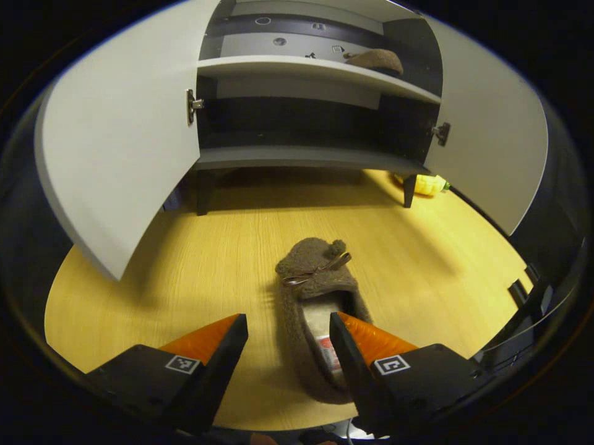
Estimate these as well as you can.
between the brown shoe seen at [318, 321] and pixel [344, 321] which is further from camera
the brown shoe seen at [318, 321]

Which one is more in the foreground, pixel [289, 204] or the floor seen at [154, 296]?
the floor seen at [154, 296]

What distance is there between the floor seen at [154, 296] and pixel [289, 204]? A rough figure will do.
~341 millimetres

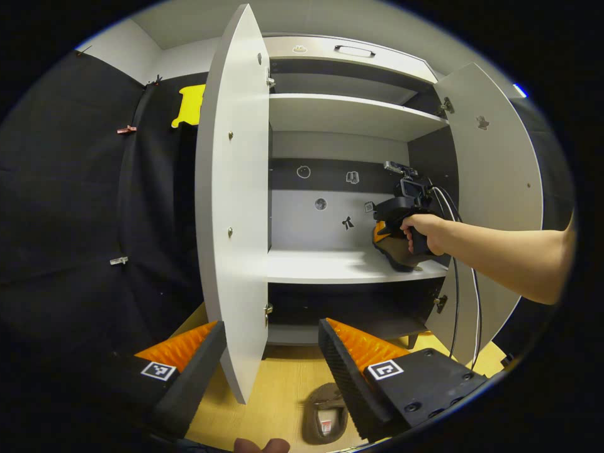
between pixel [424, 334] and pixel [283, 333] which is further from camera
pixel [424, 334]

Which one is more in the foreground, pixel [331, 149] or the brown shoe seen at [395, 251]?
the brown shoe seen at [395, 251]

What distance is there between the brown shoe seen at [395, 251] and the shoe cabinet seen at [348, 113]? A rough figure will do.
~433 millimetres

